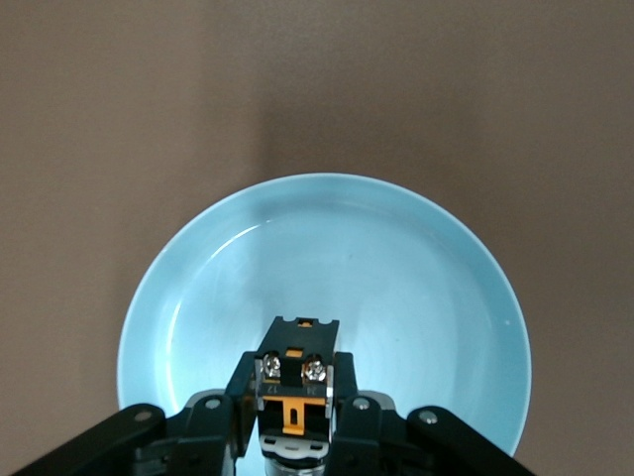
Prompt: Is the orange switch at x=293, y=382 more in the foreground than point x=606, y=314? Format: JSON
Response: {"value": true}

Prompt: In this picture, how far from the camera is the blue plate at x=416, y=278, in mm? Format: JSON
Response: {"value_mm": 186}

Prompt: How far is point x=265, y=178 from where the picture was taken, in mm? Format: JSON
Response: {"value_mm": 185}

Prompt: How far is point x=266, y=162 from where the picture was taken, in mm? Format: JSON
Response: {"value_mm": 184}

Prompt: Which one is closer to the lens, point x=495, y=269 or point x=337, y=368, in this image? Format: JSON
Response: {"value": "point x=337, y=368"}

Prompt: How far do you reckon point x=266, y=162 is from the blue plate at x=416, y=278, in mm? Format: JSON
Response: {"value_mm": 91}

